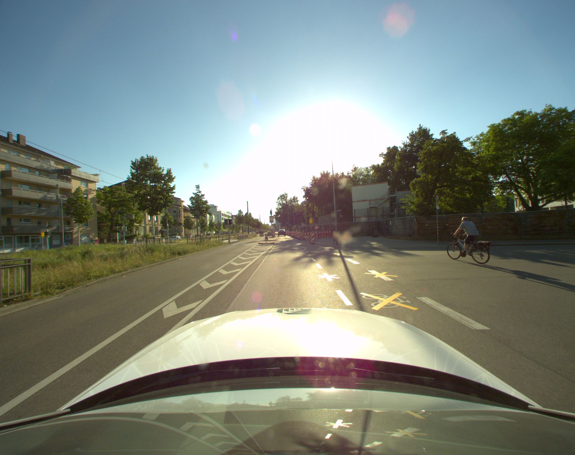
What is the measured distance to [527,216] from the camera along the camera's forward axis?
16409 mm

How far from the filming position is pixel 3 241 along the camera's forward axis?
107 feet

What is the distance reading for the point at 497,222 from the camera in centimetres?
1711

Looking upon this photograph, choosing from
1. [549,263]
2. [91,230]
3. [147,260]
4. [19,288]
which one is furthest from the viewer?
[91,230]

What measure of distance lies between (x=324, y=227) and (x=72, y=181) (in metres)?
49.8

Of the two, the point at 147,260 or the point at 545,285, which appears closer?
the point at 545,285

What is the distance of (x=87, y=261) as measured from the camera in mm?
9151

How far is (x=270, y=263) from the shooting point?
9826mm

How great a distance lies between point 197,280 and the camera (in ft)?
22.9

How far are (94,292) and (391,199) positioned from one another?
40993 mm

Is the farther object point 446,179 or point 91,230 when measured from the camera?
point 91,230

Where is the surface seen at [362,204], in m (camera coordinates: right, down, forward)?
(12.63, -3.89, 38.43)

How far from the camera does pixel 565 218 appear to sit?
15.6 metres

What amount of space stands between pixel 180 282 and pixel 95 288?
2200 millimetres

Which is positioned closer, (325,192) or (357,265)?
(357,265)

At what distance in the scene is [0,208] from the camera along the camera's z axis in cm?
3208

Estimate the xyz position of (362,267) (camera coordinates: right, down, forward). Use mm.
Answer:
(2641, 1513, 8055)

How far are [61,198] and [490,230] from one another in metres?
62.8

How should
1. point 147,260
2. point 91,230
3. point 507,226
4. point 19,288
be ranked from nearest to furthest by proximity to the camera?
point 19,288
point 147,260
point 507,226
point 91,230

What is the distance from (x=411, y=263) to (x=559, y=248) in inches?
391

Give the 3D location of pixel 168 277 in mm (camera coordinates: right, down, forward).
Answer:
(-4276, 1751, 7501)

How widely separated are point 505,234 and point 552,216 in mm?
2953

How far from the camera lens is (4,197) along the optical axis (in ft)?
107
